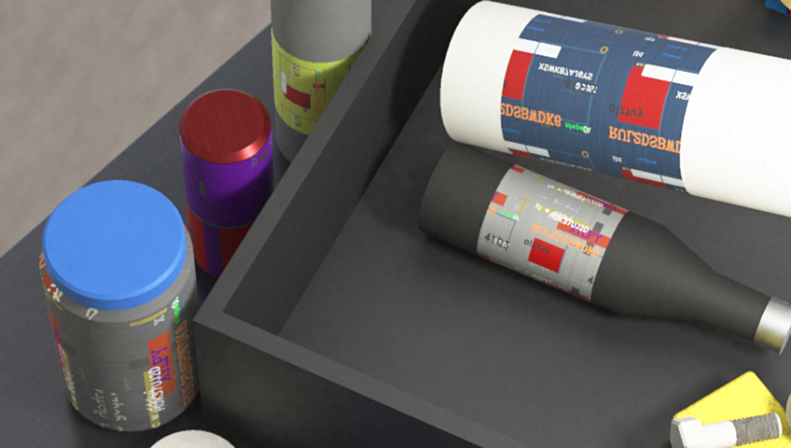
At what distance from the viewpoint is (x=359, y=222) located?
4.880ft

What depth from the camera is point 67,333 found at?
1326 mm

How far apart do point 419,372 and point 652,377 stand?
5.52 inches

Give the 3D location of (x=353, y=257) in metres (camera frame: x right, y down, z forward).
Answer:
(-0.026, 0.020, 1.473)

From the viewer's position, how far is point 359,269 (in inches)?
57.82

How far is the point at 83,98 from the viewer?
2012 mm

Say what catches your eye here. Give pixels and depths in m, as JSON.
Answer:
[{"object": "bottle", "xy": [588, 247], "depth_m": 1.414}, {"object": "can", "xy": [225, 172], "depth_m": 1.363}]

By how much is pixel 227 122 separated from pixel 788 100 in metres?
0.319

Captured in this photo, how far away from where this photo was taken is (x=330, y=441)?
1.350 meters

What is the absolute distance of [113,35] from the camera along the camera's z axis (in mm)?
1990

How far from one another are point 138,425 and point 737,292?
36.2 cm

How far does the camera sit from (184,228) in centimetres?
130.9

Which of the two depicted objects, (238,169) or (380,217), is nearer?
(238,169)

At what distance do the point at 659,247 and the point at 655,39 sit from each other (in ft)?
0.406

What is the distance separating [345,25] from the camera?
1.395 metres

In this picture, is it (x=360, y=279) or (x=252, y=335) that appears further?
(x=360, y=279)

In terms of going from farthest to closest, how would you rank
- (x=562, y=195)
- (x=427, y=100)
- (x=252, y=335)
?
(x=427, y=100) → (x=562, y=195) → (x=252, y=335)

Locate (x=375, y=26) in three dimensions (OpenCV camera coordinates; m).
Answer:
(-0.013, -0.131, 1.576)
